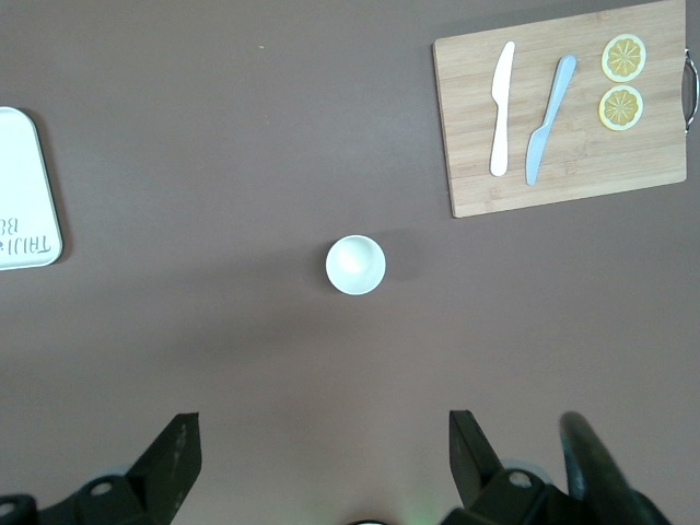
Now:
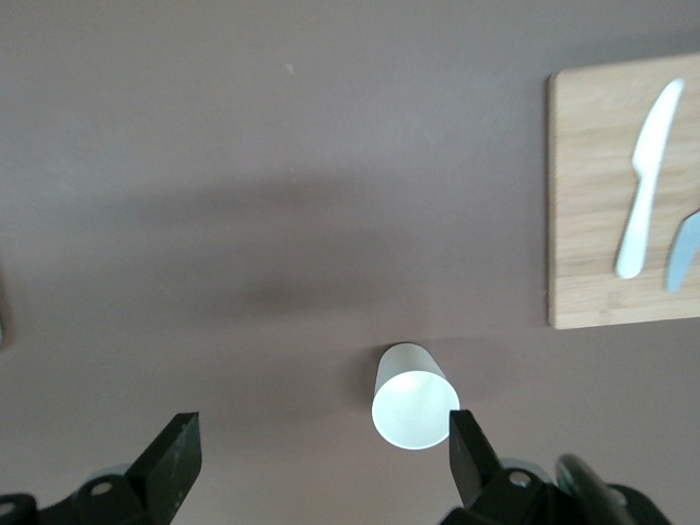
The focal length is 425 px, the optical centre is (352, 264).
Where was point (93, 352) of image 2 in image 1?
[130, 257]
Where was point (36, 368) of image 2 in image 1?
[89, 272]
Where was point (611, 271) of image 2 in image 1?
[488, 173]
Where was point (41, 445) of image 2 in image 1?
[91, 334]
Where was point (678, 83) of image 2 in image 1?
[513, 43]
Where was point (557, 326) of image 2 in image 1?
[456, 215]
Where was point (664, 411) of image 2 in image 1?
[543, 278]
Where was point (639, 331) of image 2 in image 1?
[516, 218]
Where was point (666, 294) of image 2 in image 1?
[528, 187]
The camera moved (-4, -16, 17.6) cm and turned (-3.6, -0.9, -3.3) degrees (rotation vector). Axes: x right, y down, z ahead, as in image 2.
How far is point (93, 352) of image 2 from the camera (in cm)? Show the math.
Match in image 1: (130, 257)
Lens distortion: small
With the camera's turn undone = (130, 257) rotated by (3.6, 0.9, 3.3) degrees = (139, 218)
Shift in y = 218 - 352 = -134 px
Pixels from centre = 218 - 264 = -46 px
Depth = (focal length * move down - pixels from centre * move ahead) / shift = (425 * (-16) - (-46) * 17.6) / (-134) = (-6800 - (-809.6)) / (-134) = -5990.4 / (-134) = 44.7 cm
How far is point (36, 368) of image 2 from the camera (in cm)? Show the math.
Match in image 1: (89, 272)
Lens distortion: small
With the camera's turn undone = (89, 272) rotated by (3.6, 0.9, 3.3) degrees = (98, 230)
Shift in y = 230 - 368 = -138 px
Pixels from centre = 230 - 264 = -34 px
Depth = (focal length * move down - pixels from centre * move ahead) / shift = (425 * (-16) - (-34) * 17.6) / (-138) = (-6800 - (-598.4)) / (-138) = -6201.6 / (-138) = 44.9 cm
